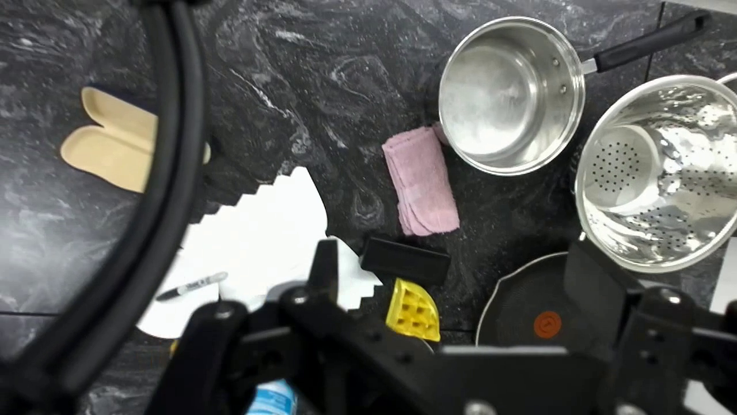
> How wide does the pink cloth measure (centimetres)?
7.2 centimeters
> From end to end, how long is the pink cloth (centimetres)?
14.4 centimeters
